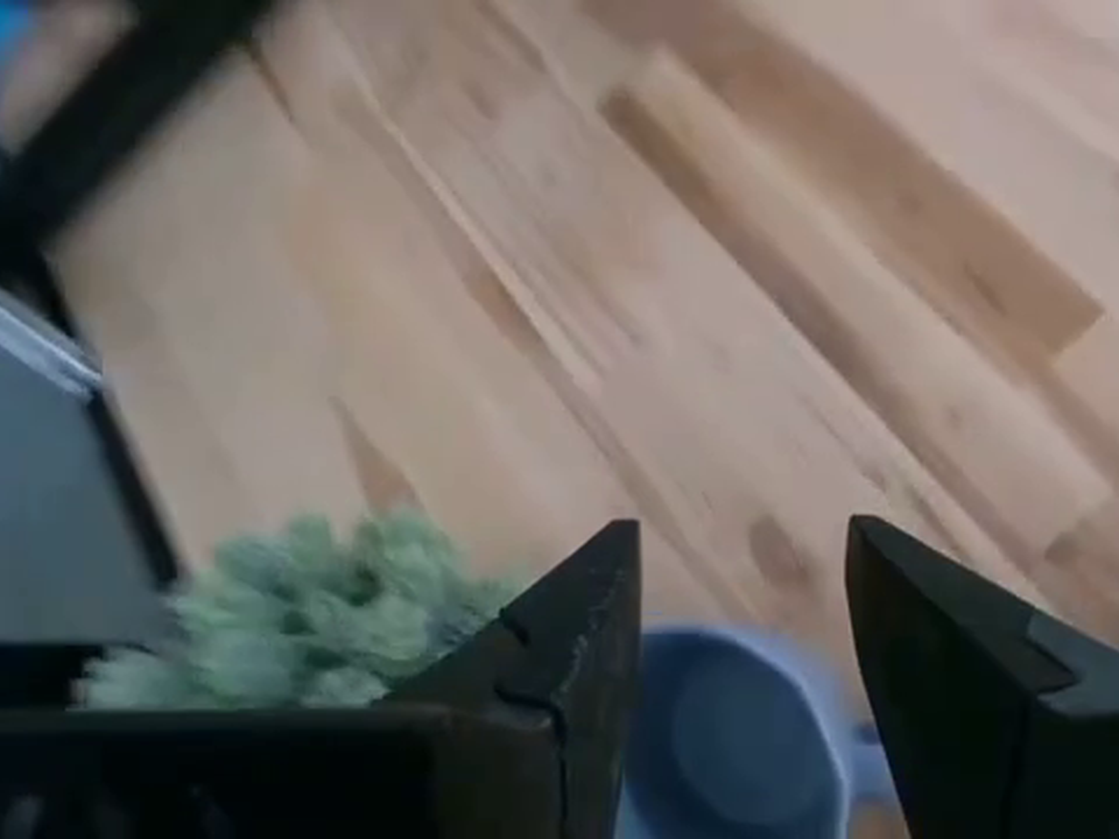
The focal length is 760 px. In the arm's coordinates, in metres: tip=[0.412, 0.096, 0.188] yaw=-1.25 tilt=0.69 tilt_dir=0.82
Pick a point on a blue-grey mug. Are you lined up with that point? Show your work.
Blue-grey mug: at (758, 765)
Going straight down, the gripper lands at: (895, 582)
Error right in the picture ≈ -0.051 m
Error up in the picture ≈ -0.065 m
Picture right, in the arm's axes = (cos(yaw), sin(yaw)) = (cos(-1.25), sin(-1.25)) = (0.315, -0.949)
Picture up, in the arm's axes = (-sin(yaw), cos(yaw)) = (0.949, 0.315)
Move = error right · picture right + error up · picture up = -0.051 · (0.315, -0.949) + (-0.065) · (0.949, 0.315) = (-0.078, 0.028) m
New position = tip + move = (0.412, 0.096) + (-0.078, 0.028) = (0.334, 0.124) m
Distance to move = √((-0.078)² + 0.028²) = 0.083 m
Lined up (within 0.02 m)? 0.083 ≥ 0.02, so no
